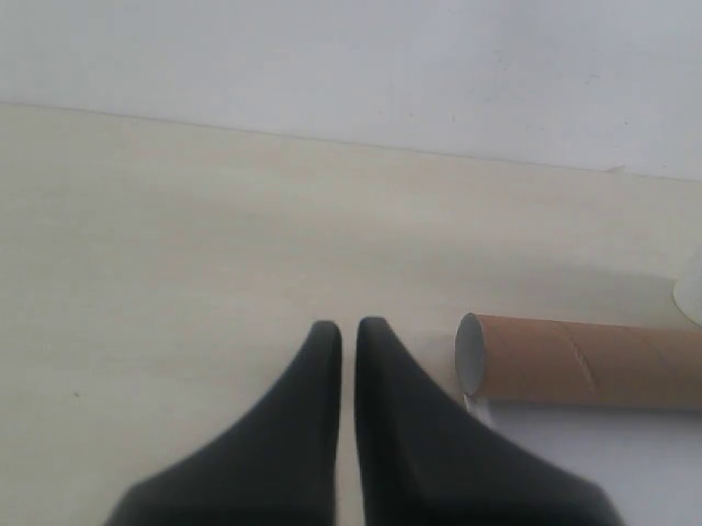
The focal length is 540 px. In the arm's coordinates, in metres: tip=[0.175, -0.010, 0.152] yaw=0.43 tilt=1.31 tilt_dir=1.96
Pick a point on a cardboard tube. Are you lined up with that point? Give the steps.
Cardboard tube: at (510, 358)
Going straight down, the gripper lands: below the picture
Error right in the picture ≈ 0.113 m
Error up in the picture ≈ 0.141 m
Picture right, in the arm's axes = (cos(yaw), sin(yaw)) = (cos(0.43), sin(0.43)) = (0.909, 0.417)
Picture up, in the arm's axes = (-sin(yaw), cos(yaw)) = (-0.417, 0.909)
Move = error right × picture right + error up × picture up = 0.113 × (0.909, 0.417) + 0.141 × (-0.417, 0.909) = (0.044, 0.175) m
Target = tip + move = (0.175, -0.010) + (0.044, 0.175) = (0.219, 0.165) m
Length of the move = √(0.044² + 0.175²) = 0.180 m
Lined up (within 0.02 m)? 0.180 ≥ 0.02, so no
